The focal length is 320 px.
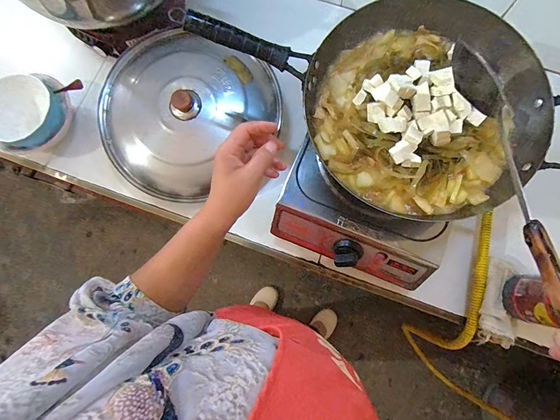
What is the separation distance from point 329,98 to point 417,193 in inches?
7.73

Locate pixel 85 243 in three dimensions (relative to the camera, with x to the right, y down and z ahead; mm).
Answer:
(-898, 155, 1515)

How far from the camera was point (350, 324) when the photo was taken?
1.31m

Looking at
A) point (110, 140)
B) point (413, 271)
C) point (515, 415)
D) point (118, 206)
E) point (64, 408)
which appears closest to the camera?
point (64, 408)

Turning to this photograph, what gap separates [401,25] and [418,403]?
4.474 feet

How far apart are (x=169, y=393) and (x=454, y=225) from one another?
2.062 ft

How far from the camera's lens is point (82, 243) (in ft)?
4.96

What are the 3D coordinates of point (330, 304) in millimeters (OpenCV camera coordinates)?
(216, 395, 1324)

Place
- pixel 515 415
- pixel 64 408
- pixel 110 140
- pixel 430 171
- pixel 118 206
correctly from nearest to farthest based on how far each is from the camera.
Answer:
pixel 64 408 < pixel 430 171 < pixel 110 140 < pixel 515 415 < pixel 118 206

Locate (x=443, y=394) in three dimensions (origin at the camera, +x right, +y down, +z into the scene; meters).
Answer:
(0.652, 0.731, 1.234)

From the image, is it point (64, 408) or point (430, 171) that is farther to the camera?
point (430, 171)

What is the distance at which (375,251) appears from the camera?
0.54 metres

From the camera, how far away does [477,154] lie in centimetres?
45.2

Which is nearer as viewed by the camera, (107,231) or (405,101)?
(405,101)

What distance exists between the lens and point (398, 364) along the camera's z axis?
1272 millimetres

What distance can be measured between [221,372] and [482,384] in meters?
1.43

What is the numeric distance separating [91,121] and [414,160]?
679 millimetres

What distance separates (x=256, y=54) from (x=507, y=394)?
147.0cm

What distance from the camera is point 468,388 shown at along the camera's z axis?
4.160 ft

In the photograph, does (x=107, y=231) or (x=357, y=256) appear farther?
(x=107, y=231)

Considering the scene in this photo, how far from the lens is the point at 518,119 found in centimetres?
46.5

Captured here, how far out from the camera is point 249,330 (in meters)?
0.32

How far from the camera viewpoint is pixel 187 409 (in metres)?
0.21
